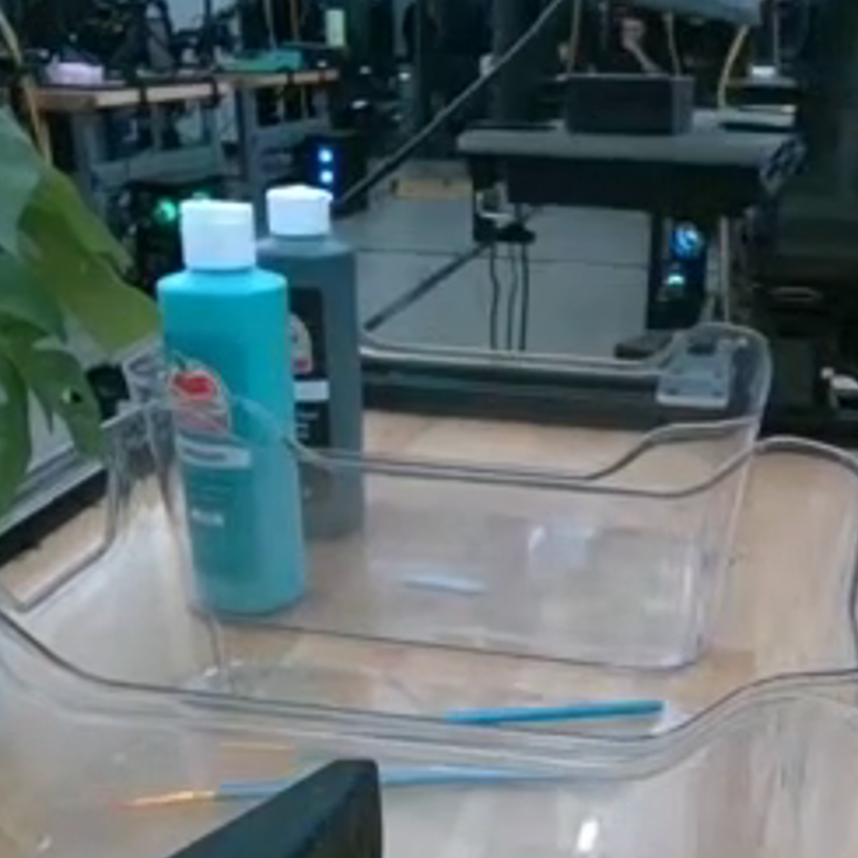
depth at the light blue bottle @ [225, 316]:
43.2 centimeters
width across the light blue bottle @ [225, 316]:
4.5 centimeters
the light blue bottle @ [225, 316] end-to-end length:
16.7 centimeters
